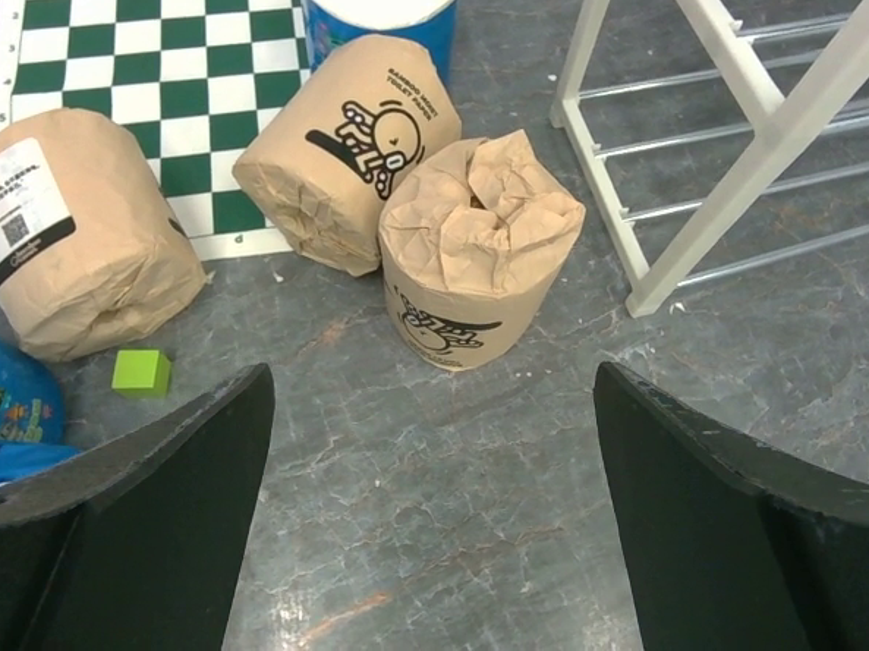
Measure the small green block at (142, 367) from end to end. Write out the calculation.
Real size ≈ 2.8 cm
Edge pixels: (142, 349), (142, 396)
Size in the image = 396 − 349 = 47 px
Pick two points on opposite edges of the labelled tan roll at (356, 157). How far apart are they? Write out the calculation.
Real size ≈ 14.5 cm
Edge pixels: (285, 237), (435, 70)
Size in the image = √((435 − 285)² + (237 − 70)²) = 224 px
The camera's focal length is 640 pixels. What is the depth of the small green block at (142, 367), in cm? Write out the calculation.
Distance = focal length × real size ÷ size in the image = 640 × 2.8 ÷ 47 = 38.1 cm
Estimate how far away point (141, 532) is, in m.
0.082
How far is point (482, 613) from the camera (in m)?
0.363
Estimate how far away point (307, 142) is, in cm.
36.4
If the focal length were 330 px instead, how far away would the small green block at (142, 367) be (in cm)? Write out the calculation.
Distance = focal length × real size ÷ size in the image = 330 × 2.8 ÷ 47 = 19.7 cm
